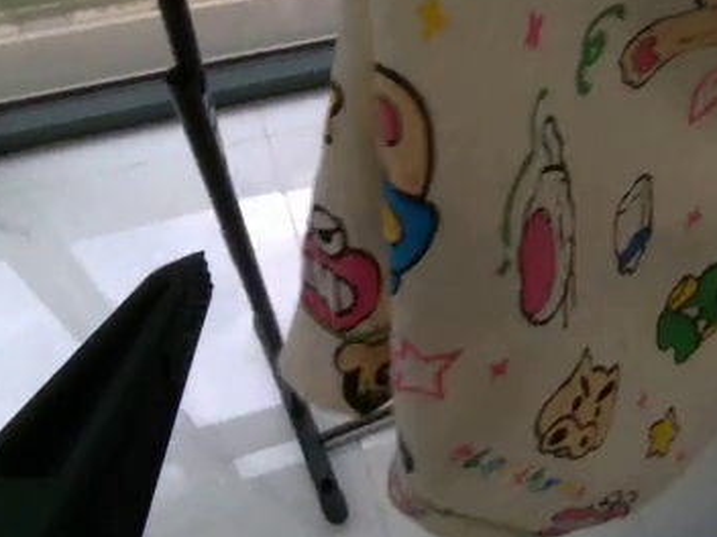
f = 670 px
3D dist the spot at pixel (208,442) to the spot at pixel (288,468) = 12 centimetres
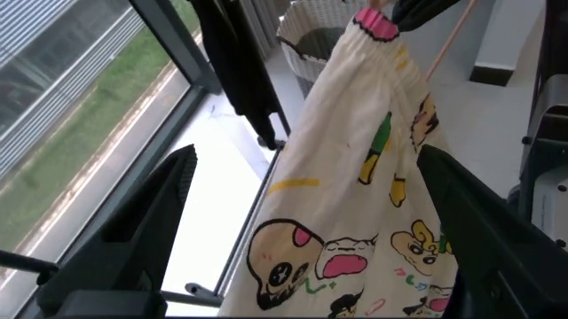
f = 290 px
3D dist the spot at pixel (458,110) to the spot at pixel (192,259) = 109 centimetres
